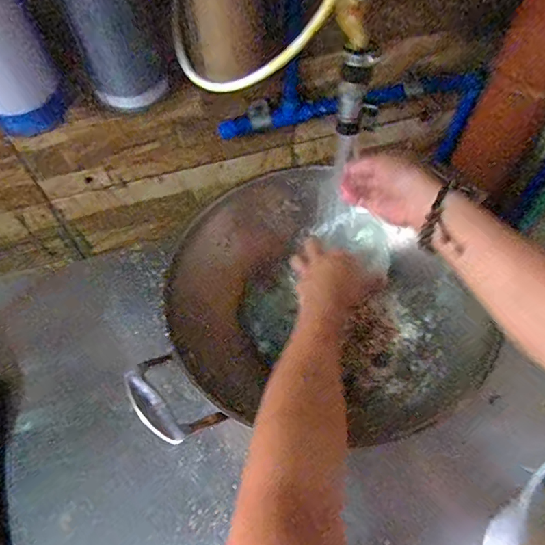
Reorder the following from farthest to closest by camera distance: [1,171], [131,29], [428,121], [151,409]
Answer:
[428,121]
[1,171]
[131,29]
[151,409]

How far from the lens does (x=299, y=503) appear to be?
27.0 centimetres

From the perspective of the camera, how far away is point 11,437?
483mm

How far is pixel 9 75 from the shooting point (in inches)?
17.33

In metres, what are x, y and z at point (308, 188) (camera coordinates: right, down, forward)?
(0.047, -0.113, 0.610)

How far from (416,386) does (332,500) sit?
0.23 metres

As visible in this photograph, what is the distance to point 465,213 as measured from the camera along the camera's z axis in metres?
0.38

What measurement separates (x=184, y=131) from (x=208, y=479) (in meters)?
0.46

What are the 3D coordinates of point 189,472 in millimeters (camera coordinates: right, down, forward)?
(-85, 204, 452)

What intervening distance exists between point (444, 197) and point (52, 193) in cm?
55.5

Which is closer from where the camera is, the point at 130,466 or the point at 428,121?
the point at 130,466

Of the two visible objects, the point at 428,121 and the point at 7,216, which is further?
the point at 428,121

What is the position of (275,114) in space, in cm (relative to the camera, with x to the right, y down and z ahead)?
(0.3, -22.8, 65.4)

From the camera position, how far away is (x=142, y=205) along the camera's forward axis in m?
0.72

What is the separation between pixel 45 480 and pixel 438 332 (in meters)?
0.45

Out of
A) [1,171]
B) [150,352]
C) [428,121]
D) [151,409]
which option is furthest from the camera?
[428,121]

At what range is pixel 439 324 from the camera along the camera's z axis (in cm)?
51.6

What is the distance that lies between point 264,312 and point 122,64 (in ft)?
1.04

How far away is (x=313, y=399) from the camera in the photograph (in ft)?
1.08

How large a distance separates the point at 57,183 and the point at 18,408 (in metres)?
0.33

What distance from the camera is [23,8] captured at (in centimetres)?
40.7

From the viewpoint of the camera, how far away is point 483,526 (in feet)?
1.40

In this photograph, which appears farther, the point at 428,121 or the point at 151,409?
the point at 428,121
